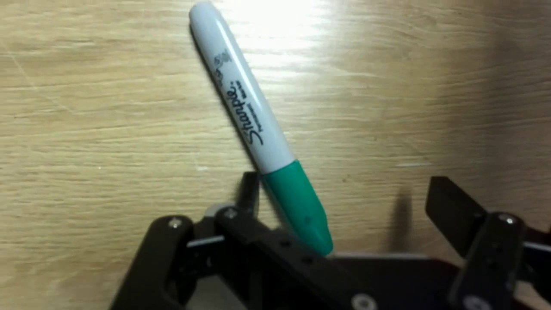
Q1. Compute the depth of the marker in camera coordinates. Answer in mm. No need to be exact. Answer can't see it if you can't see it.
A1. Roughly 153 mm

